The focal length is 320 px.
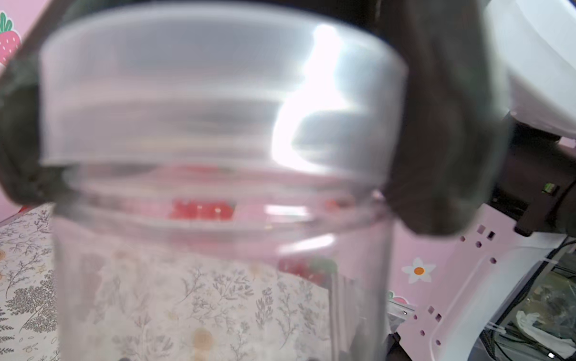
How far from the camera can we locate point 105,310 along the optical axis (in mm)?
109

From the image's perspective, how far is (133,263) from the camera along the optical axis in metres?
0.098

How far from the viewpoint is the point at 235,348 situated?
0.347 feet

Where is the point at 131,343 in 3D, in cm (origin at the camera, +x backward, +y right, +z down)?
(-8.9, -4.7, 4.7)

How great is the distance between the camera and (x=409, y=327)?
1.413 feet

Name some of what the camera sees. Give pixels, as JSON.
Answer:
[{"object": "clear plastic jar", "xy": [221, 289]}]

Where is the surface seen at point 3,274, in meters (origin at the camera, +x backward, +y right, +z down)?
(-0.453, -0.481, 0.150)

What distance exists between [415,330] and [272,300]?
368 mm

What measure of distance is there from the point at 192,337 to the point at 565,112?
10.90 inches

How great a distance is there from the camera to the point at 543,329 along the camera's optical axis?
0.822 metres

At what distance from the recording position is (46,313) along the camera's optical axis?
427 millimetres

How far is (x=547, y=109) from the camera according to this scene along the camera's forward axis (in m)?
0.254

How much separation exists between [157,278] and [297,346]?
0.055 metres

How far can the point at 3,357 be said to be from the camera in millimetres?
353

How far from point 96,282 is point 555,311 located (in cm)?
101.4
